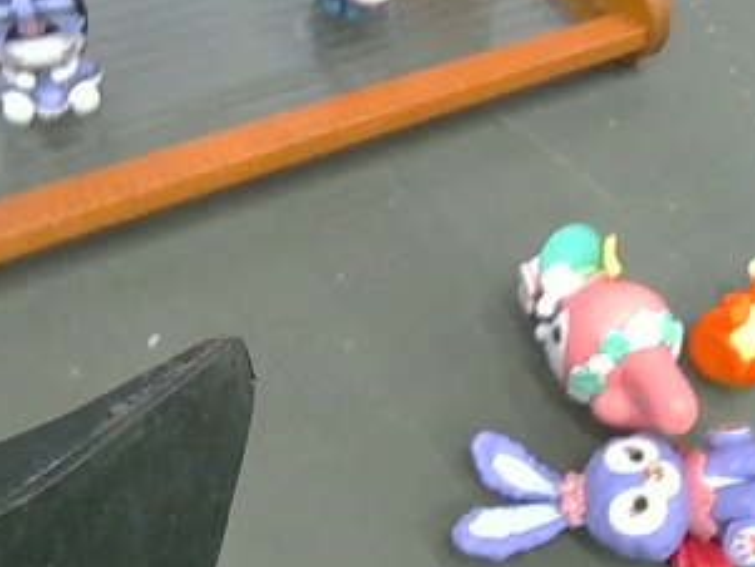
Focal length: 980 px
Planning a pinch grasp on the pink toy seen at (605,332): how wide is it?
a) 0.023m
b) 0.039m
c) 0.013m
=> b
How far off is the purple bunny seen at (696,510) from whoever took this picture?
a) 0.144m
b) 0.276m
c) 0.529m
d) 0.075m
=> b
